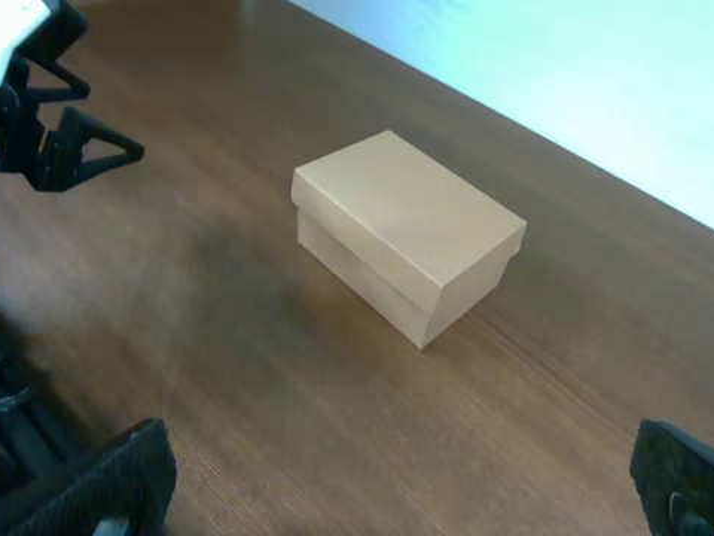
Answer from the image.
Quick sanity check: is the tan cardboard box @ (414, 237) closer than 500 mm to the end effector tips? Yes or no?
yes

